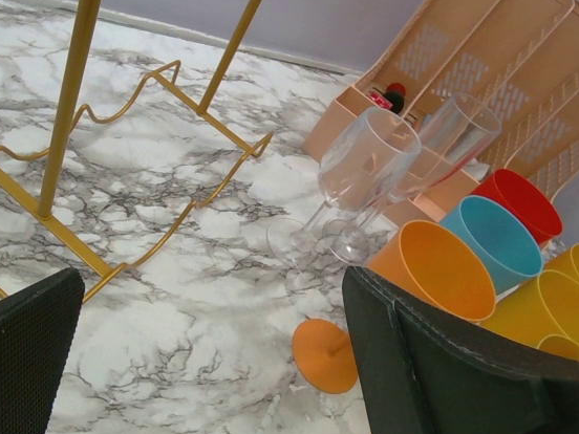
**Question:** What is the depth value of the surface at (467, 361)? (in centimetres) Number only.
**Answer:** 7.7

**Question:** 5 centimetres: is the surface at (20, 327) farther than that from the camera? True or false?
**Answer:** true

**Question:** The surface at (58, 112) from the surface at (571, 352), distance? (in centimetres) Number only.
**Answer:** 38.9

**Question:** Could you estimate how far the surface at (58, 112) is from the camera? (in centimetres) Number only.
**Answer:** 26.1

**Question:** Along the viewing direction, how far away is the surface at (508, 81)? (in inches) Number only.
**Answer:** 30.8

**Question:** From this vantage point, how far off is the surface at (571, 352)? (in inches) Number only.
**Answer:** 13.8

